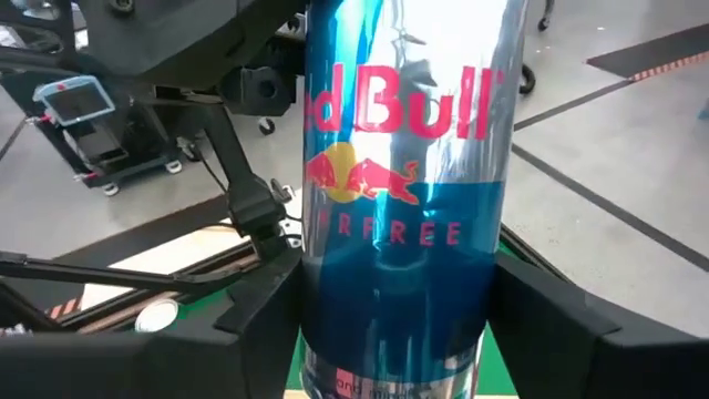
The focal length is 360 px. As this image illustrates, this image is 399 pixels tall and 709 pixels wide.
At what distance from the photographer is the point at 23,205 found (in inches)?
93.15

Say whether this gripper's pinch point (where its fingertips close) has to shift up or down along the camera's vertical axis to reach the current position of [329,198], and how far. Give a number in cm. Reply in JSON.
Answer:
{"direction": "up", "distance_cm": 1.9}

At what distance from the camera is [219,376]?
0.05m

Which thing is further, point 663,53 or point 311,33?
point 663,53

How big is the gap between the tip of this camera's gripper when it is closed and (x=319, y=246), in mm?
30

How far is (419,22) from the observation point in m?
0.07

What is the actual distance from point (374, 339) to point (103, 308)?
672 mm

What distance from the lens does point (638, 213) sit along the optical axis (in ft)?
5.54

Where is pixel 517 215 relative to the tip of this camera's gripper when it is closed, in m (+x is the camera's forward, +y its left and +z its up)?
(1.663, -0.795, -0.052)

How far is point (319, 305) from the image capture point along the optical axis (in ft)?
0.29

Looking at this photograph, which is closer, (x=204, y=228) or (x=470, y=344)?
(x=470, y=344)

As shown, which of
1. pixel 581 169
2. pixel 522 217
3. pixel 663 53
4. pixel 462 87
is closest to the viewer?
pixel 462 87

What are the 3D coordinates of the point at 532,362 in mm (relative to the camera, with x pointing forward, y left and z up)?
(79, -39, -36)

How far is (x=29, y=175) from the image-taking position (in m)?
2.66

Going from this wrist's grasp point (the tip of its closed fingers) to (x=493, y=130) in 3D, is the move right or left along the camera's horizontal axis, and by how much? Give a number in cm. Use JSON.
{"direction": "right", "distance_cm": 2.0}

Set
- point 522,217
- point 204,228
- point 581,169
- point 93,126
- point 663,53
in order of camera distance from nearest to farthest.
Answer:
point 204,228 < point 522,217 < point 581,169 < point 93,126 < point 663,53

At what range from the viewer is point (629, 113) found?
229.8cm

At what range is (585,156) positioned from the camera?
6.706ft

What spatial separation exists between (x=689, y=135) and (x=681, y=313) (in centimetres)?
132.6

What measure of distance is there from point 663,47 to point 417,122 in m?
4.00

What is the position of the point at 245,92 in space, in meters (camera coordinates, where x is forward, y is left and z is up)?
(0.147, 0.046, 0.045)

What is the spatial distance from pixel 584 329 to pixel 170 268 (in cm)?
70.4

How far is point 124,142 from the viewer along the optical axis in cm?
245.6

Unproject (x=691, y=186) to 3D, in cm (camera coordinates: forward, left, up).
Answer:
(177.3, -168.3, 7.3)

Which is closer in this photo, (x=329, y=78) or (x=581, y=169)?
(x=329, y=78)

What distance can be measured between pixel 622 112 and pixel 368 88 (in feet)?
9.50

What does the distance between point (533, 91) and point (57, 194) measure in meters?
3.47
